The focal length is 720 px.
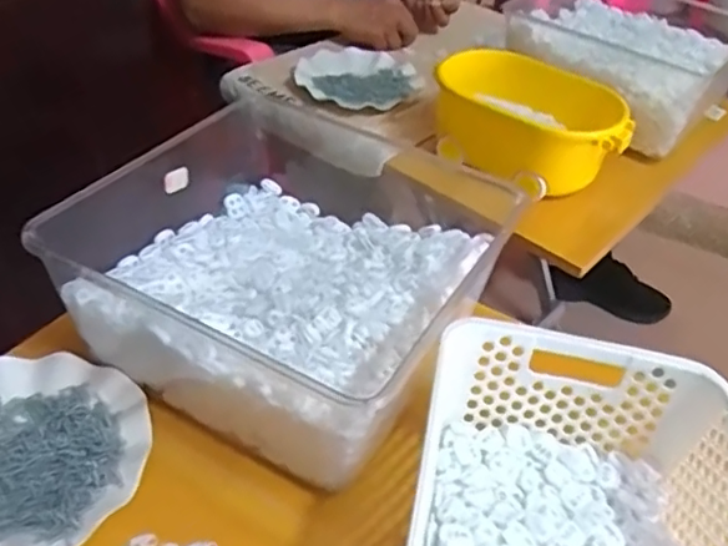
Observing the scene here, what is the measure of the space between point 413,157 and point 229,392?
1.554 ft

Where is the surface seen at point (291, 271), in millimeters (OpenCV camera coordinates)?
(-66, -2, 647)

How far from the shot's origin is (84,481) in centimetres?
50.5

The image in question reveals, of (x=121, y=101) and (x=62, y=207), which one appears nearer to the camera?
(x=62, y=207)

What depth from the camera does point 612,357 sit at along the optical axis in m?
0.528

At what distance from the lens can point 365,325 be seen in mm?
557

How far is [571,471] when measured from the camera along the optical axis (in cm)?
54.3

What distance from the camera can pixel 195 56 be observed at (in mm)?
1112

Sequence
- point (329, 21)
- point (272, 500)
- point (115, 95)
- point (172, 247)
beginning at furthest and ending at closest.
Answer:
1. point (329, 21)
2. point (115, 95)
3. point (172, 247)
4. point (272, 500)

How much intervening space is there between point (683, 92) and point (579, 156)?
22.1 cm

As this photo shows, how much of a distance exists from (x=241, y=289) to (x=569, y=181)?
0.440 meters

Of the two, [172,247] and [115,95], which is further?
[115,95]

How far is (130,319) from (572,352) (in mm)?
329

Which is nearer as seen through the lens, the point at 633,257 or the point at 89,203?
the point at 89,203

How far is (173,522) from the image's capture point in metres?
0.502

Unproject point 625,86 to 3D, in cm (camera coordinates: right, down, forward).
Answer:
(34.5, -24.6, 94.6)

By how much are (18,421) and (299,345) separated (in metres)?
0.226

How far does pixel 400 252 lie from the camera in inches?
26.00

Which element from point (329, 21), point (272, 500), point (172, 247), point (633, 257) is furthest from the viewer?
point (633, 257)

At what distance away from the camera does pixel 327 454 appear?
1.625ft

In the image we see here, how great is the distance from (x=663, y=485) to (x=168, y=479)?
0.372 meters

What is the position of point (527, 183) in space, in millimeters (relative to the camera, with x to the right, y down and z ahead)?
(197, -107, 860)

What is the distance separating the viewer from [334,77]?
1063 millimetres
